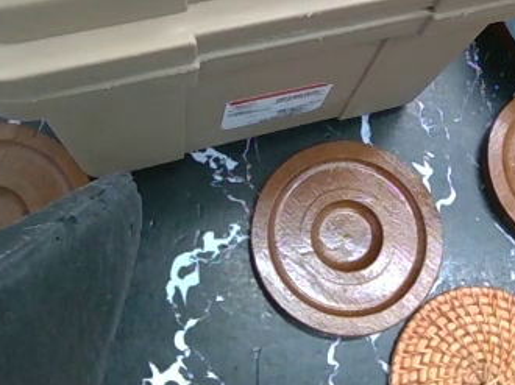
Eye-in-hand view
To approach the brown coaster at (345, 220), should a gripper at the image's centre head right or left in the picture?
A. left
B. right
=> B.
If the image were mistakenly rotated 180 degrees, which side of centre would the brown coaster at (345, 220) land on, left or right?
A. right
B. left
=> B.
